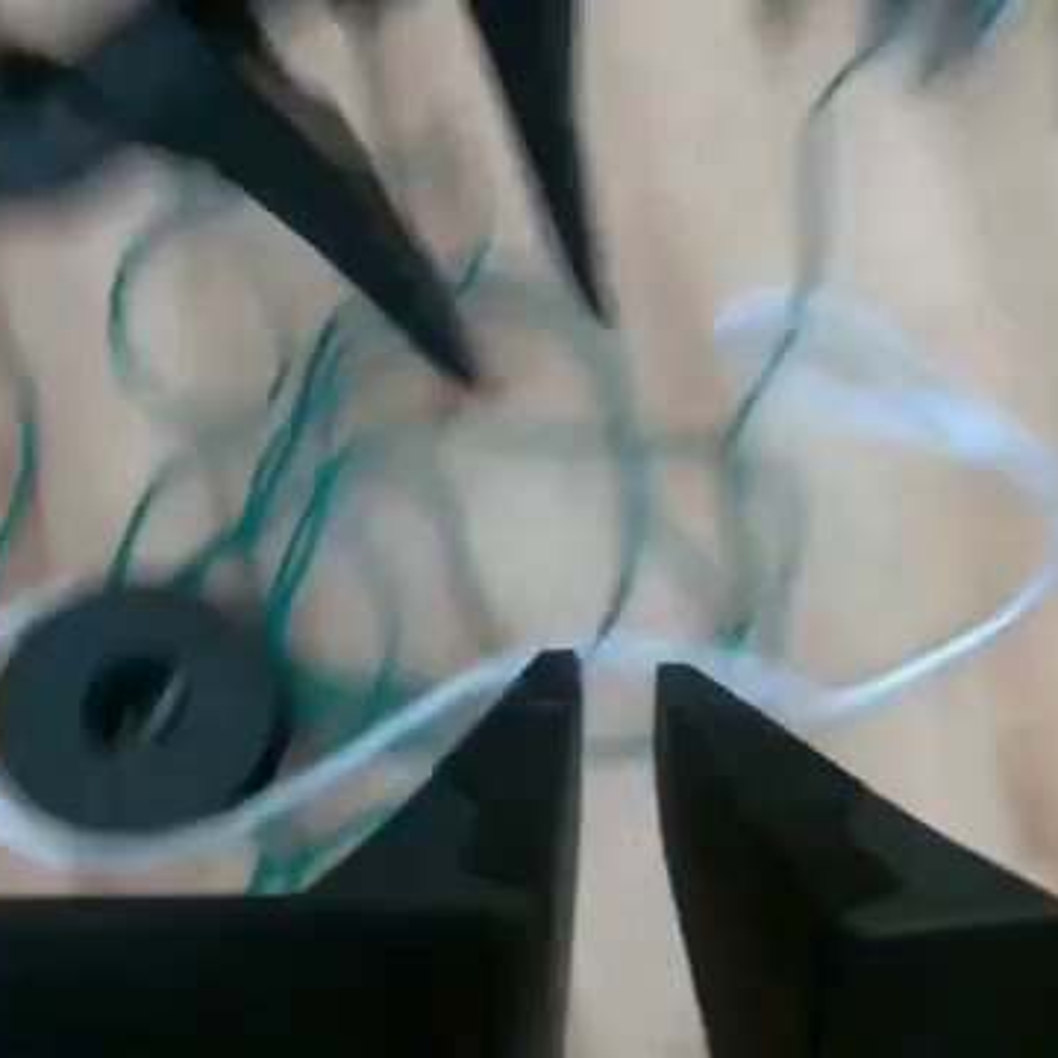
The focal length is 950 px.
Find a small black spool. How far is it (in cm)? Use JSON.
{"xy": [136, 700], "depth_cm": 23.8}
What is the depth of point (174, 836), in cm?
22.9
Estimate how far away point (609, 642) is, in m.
0.283
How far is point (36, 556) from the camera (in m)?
0.277
